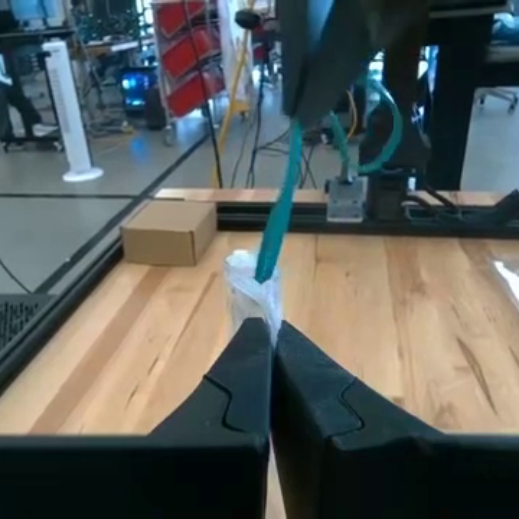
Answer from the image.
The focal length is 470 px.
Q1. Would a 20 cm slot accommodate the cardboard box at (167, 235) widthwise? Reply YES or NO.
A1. YES

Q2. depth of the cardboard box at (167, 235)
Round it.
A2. about 62 cm

